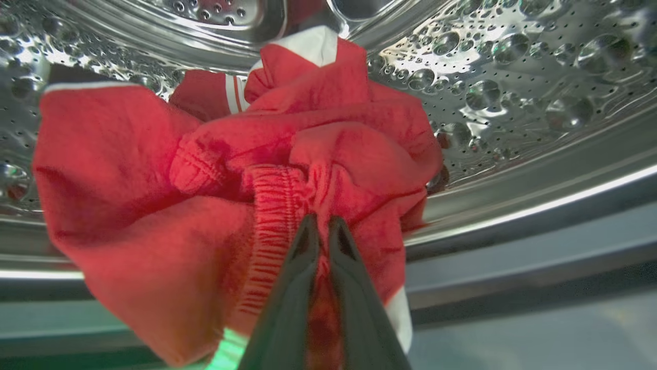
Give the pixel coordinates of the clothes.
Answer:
[154,180]

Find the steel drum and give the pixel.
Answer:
(513,77)

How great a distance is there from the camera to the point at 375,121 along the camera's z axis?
12.8cm

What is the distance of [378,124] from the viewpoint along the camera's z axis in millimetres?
128
